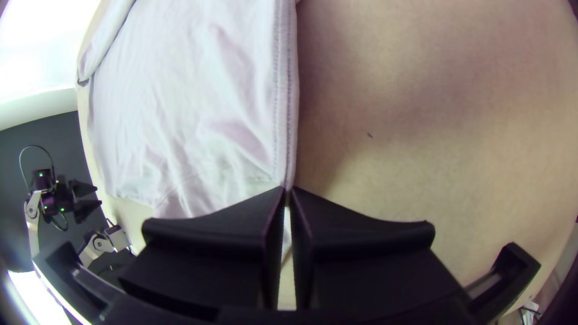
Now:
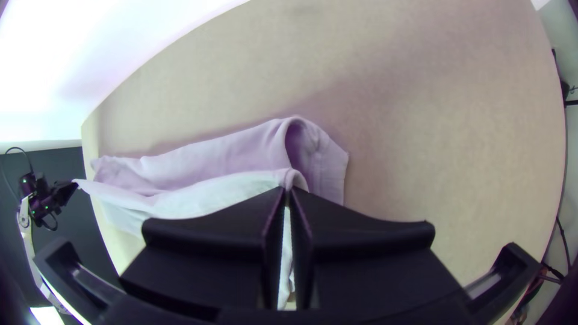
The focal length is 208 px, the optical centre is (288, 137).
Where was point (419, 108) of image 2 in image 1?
out of view
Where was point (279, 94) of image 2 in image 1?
out of view
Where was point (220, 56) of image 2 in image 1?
out of view
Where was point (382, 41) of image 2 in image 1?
out of view
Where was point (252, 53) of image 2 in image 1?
out of view
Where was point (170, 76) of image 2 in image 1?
out of view
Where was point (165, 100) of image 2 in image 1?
out of view
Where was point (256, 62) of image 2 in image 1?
out of view
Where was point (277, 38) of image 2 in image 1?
out of view
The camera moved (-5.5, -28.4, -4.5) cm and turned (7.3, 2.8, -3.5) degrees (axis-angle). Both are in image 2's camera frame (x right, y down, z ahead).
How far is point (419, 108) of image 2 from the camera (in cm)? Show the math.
In image 1: out of view, so can't triangulate
Depth ≈ 14.0 cm
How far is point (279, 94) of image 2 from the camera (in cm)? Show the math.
In image 1: out of view, so can't triangulate
Depth ≈ 18.3 cm
